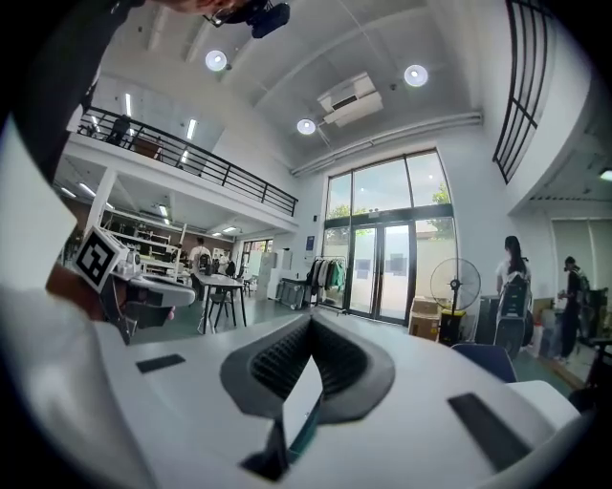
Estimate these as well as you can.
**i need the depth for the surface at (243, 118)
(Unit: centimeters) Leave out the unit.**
380.9

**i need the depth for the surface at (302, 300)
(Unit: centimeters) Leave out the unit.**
391.6

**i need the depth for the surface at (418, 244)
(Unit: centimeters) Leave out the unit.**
293.3

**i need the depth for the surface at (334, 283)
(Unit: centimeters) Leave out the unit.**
346.8

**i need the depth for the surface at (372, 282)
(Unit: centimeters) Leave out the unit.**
347.1

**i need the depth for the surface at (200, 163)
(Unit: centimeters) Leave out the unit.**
318.4

